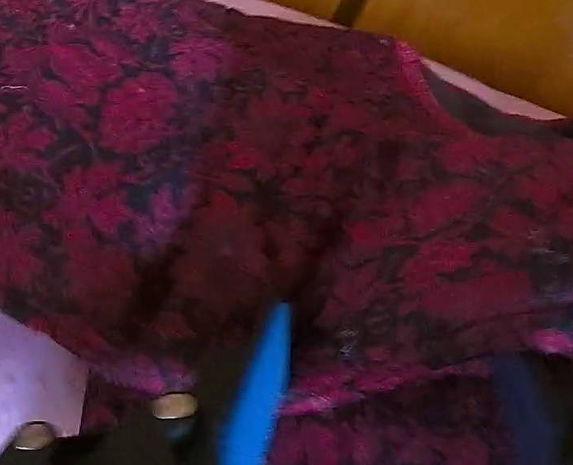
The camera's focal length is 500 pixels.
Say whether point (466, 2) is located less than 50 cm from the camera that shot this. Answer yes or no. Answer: Yes
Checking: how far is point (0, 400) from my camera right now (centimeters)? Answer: 14.1 cm
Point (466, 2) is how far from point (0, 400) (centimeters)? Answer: 34.2 cm
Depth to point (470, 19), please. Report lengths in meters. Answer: 0.310 m
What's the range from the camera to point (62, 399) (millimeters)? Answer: 147 mm
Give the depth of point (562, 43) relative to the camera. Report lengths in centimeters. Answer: 31.6 cm
